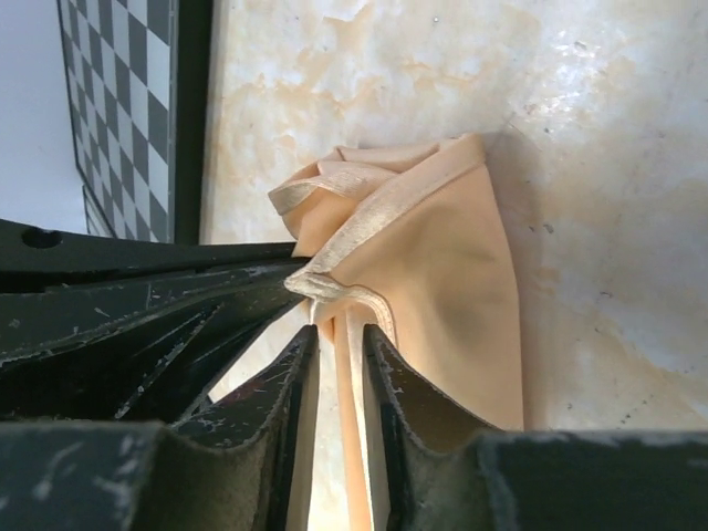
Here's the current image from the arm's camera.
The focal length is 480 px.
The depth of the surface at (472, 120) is 0.140 m.
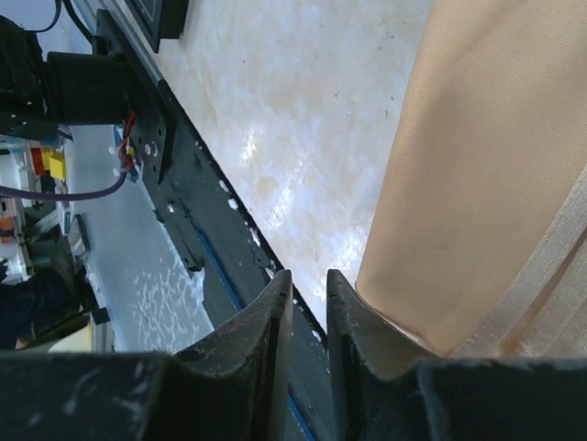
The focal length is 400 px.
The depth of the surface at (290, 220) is 0.229 m.
